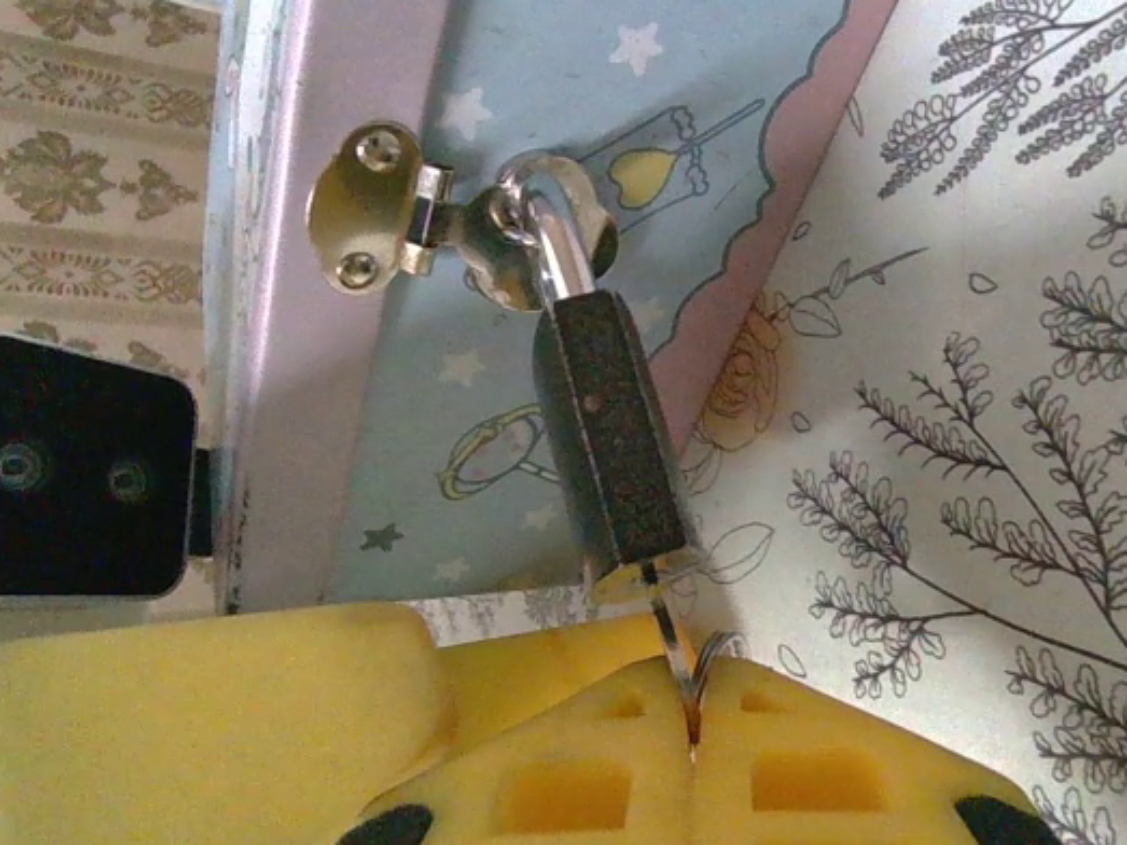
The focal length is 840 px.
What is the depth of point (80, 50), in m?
0.63
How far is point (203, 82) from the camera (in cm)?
67.2
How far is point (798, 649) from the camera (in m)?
0.13
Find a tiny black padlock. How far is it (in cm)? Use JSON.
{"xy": [604, 421], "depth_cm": 8.5}
